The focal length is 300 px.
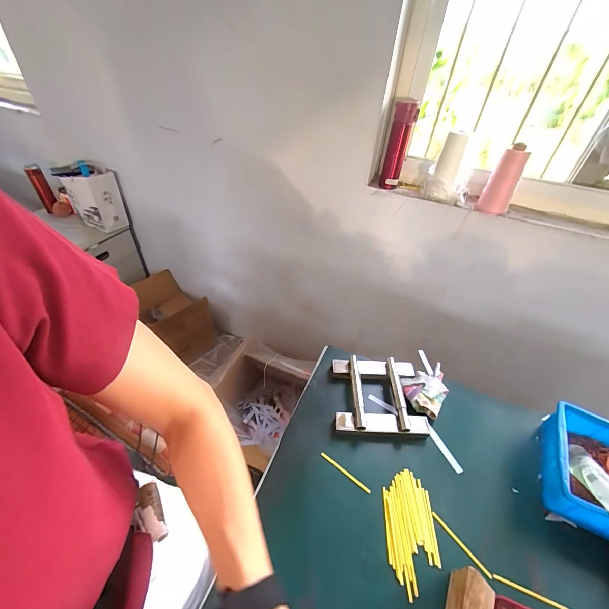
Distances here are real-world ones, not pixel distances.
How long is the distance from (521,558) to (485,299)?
0.710 m

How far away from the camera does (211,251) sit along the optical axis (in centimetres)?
136.2

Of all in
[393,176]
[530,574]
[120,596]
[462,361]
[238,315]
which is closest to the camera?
[120,596]

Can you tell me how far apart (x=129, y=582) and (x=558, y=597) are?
1.979 ft

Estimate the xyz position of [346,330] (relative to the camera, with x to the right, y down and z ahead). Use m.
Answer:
(0.184, 0.115, 1.320)

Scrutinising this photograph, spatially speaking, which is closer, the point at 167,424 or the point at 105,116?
the point at 167,424

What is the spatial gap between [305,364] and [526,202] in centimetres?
87.2

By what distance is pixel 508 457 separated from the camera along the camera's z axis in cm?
61.3

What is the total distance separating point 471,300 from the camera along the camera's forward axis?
1.027m

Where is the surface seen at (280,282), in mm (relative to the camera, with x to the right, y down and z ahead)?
(-107, -98, 1329)

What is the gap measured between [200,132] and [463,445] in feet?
3.854

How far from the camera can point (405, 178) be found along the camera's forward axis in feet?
3.153

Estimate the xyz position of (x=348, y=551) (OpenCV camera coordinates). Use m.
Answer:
(0.070, 0.392, 0.477)

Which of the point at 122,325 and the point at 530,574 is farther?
the point at 530,574

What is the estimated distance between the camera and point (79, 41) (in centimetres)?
103.6

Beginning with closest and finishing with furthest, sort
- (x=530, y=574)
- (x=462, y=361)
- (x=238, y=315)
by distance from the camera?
(x=530, y=574) → (x=462, y=361) → (x=238, y=315)

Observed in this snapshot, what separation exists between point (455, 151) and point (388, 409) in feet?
2.255

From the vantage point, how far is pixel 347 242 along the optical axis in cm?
108.3

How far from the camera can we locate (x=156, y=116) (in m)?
1.054

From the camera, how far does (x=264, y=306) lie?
1.430 meters

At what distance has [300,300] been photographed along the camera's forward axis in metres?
1.342

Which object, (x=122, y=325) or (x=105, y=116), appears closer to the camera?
(x=122, y=325)

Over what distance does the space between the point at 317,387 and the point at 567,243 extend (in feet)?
2.531
